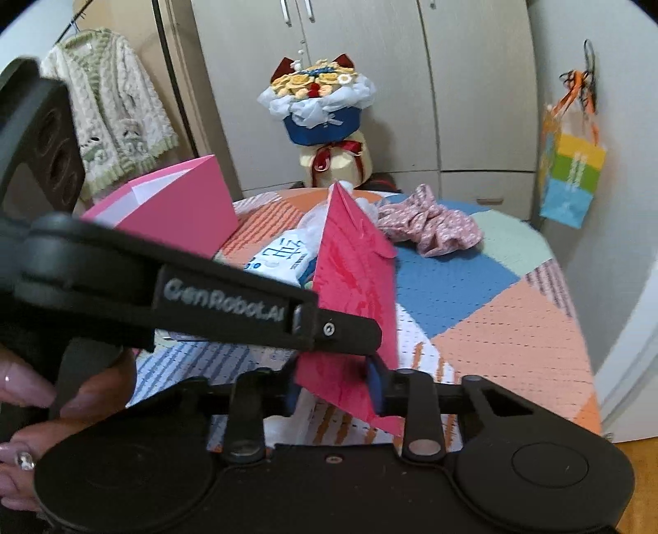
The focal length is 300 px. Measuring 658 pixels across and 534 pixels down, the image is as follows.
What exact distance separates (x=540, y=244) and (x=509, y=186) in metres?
0.742

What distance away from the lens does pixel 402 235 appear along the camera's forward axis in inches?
11.20

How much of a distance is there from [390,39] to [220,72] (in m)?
0.548

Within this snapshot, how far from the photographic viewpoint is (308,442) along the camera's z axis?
0.551 ft

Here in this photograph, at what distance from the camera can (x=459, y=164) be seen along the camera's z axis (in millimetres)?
864

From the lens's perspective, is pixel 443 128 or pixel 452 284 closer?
pixel 452 284

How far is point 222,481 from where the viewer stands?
0.152 feet

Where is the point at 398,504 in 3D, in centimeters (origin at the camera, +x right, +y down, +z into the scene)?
(1.1, 3.6, 4.2)

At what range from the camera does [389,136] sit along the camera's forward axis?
856 mm

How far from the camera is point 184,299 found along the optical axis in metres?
0.061

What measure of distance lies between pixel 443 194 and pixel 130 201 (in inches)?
35.32

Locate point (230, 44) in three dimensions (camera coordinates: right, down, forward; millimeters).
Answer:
(-325, -789, 706)

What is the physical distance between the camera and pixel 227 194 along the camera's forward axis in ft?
1.250

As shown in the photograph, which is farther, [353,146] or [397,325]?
[353,146]

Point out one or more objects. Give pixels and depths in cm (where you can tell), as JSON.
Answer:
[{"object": "colourful bag", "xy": [572, 181], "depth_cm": 43.5}, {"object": "pink floral cloth", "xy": [432, 225], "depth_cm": 27.0}, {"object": "patchwork cover", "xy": [513, 321], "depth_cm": 21.1}, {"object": "bouquet", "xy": [317, 107], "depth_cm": 59.0}, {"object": "red paper bag", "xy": [354, 287]}, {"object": "open pink paper bag", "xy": [177, 206], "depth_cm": 29.5}]

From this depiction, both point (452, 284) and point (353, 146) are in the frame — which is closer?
point (452, 284)

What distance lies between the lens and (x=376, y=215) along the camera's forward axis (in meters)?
0.291

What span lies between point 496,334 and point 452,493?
0.625 ft
